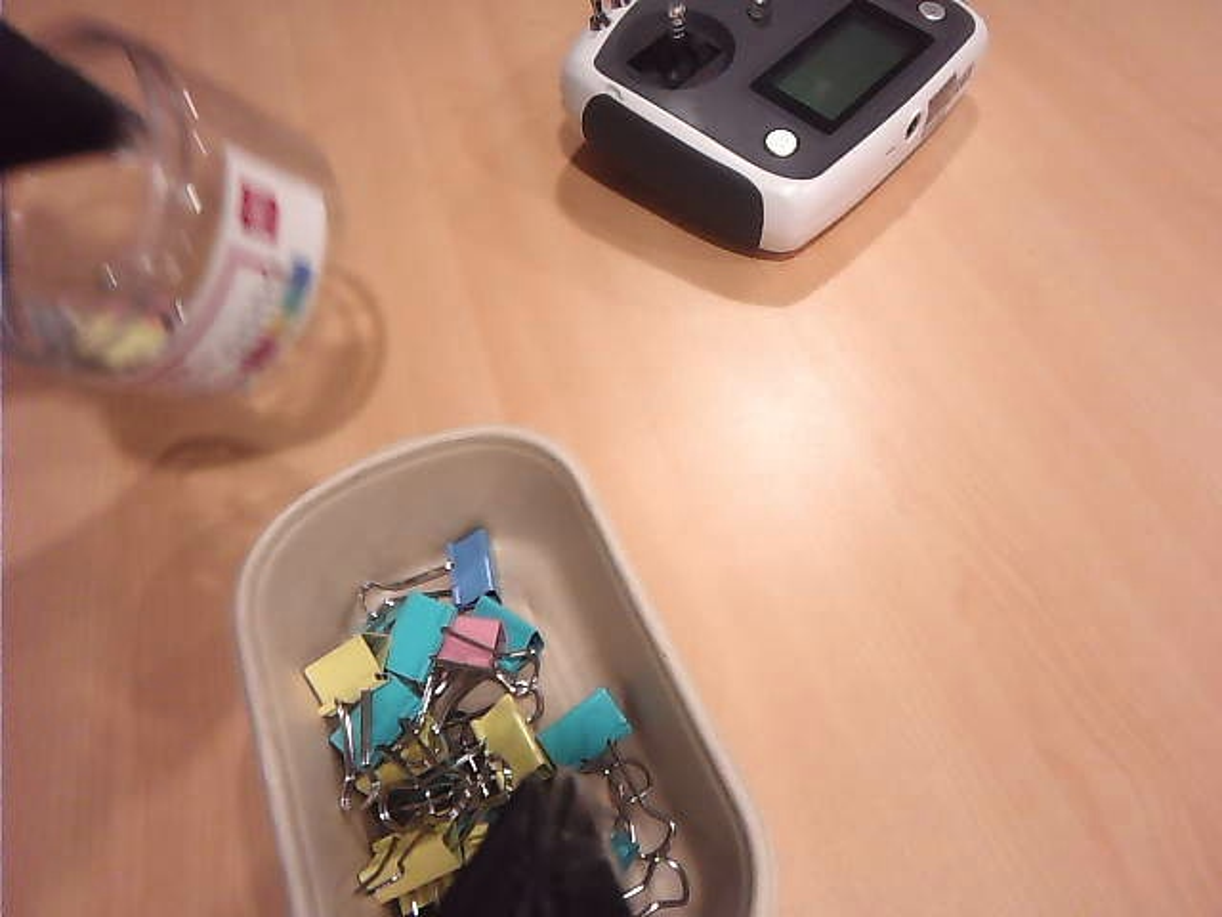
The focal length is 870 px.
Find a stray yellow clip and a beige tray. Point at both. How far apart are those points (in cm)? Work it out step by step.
Stray yellow clip: at (350, 669), depth ~ 26.5 cm
Beige tray: at (384, 516), depth ~ 29.6 cm
Gap in the image plane ~ 4.4 cm
Depth gap = 29.6 - 26.5 = 3.1 cm
Straight-line distance = sqrt(gap in the image plane**2 + depth gap**2) = sqrt(4.4**2 + 3.1**2) = 5.4 cm
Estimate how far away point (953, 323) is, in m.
0.359
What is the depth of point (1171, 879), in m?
0.242
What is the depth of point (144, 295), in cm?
23.7
